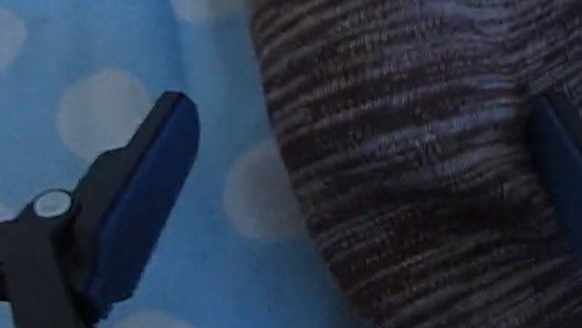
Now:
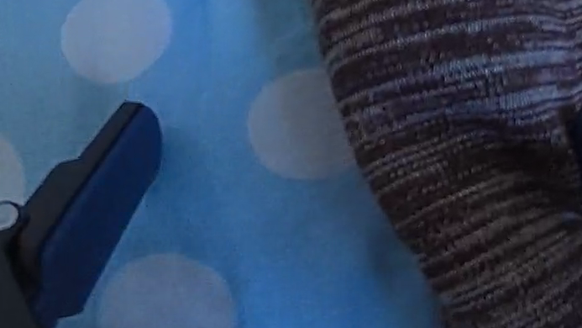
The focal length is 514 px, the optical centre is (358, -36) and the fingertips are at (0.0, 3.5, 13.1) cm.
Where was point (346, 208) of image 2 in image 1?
[315, 268]
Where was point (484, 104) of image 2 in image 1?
[419, 174]
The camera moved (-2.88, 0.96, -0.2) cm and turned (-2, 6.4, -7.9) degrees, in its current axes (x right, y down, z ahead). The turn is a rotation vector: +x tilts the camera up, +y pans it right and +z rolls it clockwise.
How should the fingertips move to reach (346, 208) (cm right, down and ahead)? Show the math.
In image 1: (315, 268)
Lens distortion: too large to triangulate
Depth by eye: about 11.2 cm
Right of the camera: about -0.3 cm
Down from the camera: about 5.8 cm
Offset = (right, down, depth) - fingertips = (-0.3, 5.8, 11.2) - (0.0, 3.5, 13.1) = (-0.3, 2.3, -1.9) cm
Between the fingers? maybe
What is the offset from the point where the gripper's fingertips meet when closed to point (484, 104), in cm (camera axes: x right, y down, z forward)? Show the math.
In image 1: (419, 174)
Lens distortion: noticeable, but triangulation still works here
With the camera's turn undone = (419, 174) rotated by (2, -6.4, 7.9) degrees = (333, 155)
Shift in x = 333 - 484 = -151 px
Pixels from centre = 333 - 358 = -25 px
Depth = (focal length * move right - pixels from centre * move ahead) / shift = (514 * (-2.88) - (-25) * (-0.2)) / (-151) = (-1480.32 - 5) / (-151) = -1485.32 / (-151) = 9.8 cm
Right of the camera: about 2.5 cm
Down from the camera: about 2.8 cm
Offset = (right, down, depth) - fingertips = (2.5, 2.8, 9.8) - (0.0, 3.5, 13.1) = (2.5, -0.7, -3.3) cm
Between the fingers? maybe
